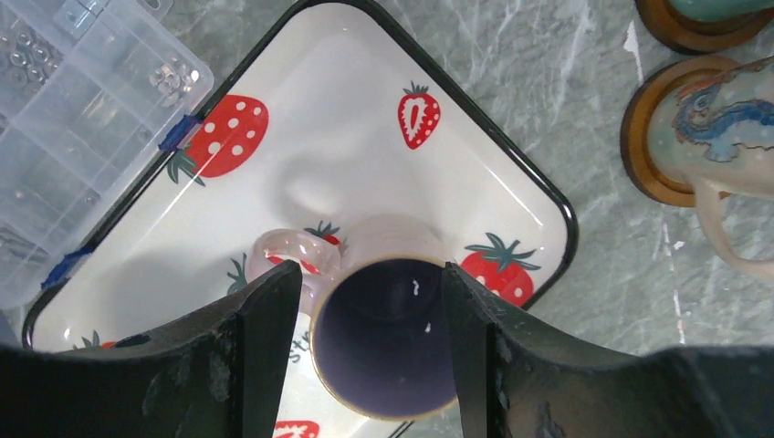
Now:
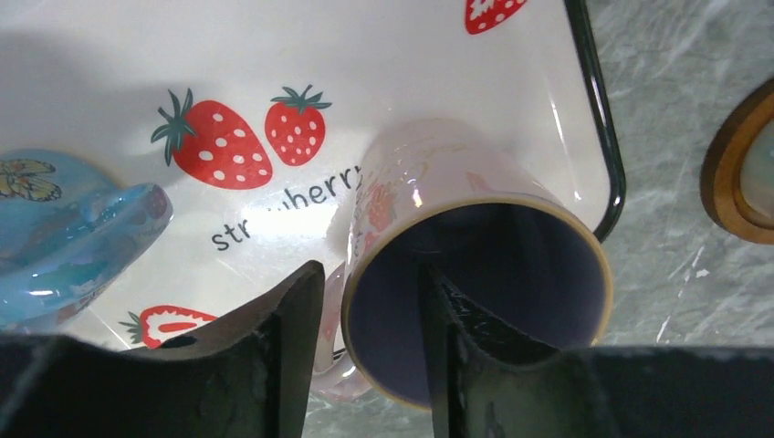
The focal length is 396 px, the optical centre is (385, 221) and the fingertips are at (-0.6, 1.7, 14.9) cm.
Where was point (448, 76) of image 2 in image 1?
[409, 179]
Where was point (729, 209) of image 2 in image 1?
[662, 189]
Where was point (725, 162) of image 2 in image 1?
[635, 159]
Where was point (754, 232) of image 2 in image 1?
[692, 199]
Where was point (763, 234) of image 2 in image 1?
[695, 197]
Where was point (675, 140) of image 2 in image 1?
[593, 158]
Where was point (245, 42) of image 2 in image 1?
[272, 210]
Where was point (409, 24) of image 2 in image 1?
[370, 158]
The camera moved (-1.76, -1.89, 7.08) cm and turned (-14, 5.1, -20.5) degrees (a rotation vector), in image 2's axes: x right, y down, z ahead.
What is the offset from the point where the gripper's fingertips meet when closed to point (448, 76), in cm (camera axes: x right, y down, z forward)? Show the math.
Match in image 1: (409, 179)
Lens distortion: small
Corrected for the turn = (409, 179) rotated by (14, -5.1, 20.5) degrees = (406, 84)
Parallax in x = 406 - 448 = -42 px
Pixels from centre = 406 - 385 = 21 px
Depth = (focal length * move right - pixels from centre * move ahead) / parallax = (396 * (-1.76) - 21 * 7.08) / (-42) = (-696.96 - 148.68) / (-42) = -845.64 / (-42) = 20.1 cm
Right of the camera = (x - centre x) * depth / focal length = (448 - 385) * 20.1 / 396 = 3.2 cm
Down from the camera = (y - centre y) * depth / focal length = (76 - 221) * 20.1 / 396 = -7.4 cm
From the fingertips = (right, down, depth) - fingertips = (3.2, -7.4, 20.1) - (-0.6, 1.7, 14.9) = (3.8, -9.1, 5.2) cm
Between the fingers? no
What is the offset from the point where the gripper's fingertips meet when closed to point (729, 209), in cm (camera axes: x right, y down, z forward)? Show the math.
Match in image 1: (662, 189)
Lens distortion: small
Corrected for the turn = (662, 189) rotated by (14, -5.1, 20.5) degrees = (628, 186)
Parallax in x = 628 - 729 = -101 px
Pixels from centre = 628 - 385 = 243 px
Depth = (focal length * move right - pixels from centre * move ahead) / parallax = (396 * (-1.76) - 243 * 7.08) / (-101) = (-696.96 - 1720.44) / (-101) = -2417.4 / (-101) = 23.9 cm
Right of the camera ~ 21.1 cm
Down from the camera ~ -0.7 cm
From the fingertips = (right, down, depth) - fingertips = (21.1, -0.7, 23.9) - (-0.6, 1.7, 14.9) = (21.7, -2.4, 9.0) cm
Between the fingers? no
